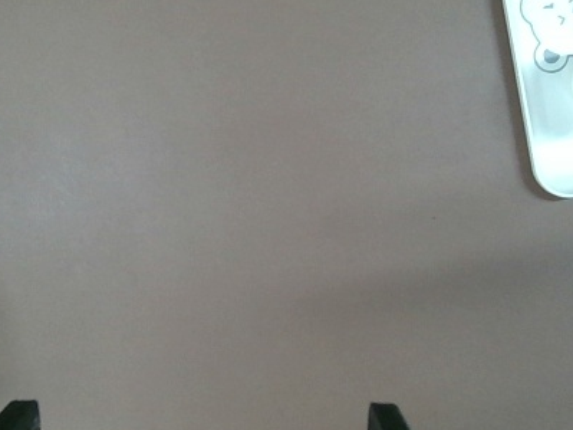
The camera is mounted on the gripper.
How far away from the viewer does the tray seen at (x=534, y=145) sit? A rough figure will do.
53 cm.
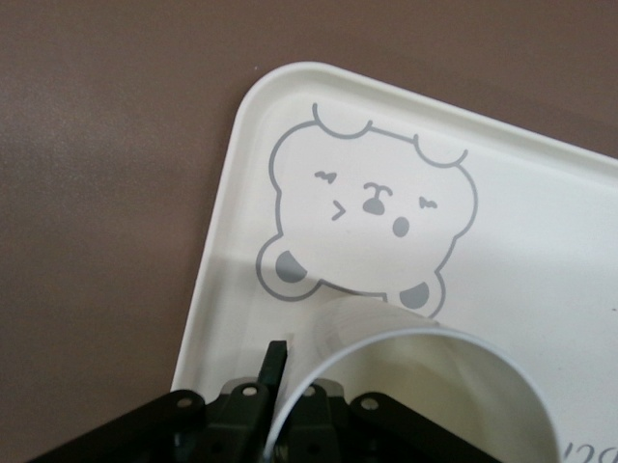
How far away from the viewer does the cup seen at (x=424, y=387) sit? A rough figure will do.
18 cm.
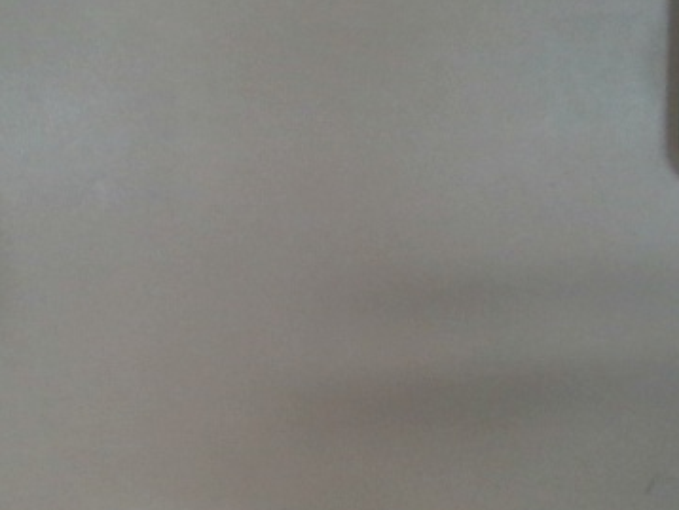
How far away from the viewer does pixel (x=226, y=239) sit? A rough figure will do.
56 cm.
